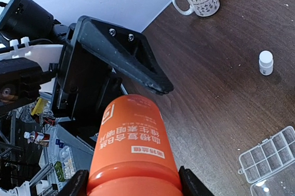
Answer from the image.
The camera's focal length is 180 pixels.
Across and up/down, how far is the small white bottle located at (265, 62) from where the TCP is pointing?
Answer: 26.2 cm to the right, then 1.5 cm up.
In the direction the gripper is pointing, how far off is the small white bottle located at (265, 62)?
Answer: 20.9 cm.
